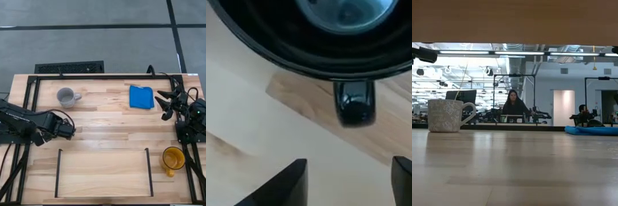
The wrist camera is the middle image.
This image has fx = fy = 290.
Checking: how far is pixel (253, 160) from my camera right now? 20.3 cm
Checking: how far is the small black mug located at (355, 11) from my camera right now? 18.0 cm
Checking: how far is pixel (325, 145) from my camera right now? 19.5 cm
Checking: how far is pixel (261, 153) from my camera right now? 20.1 cm
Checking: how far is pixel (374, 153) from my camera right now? 19.2 cm
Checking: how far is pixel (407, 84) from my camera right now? 18.4 cm
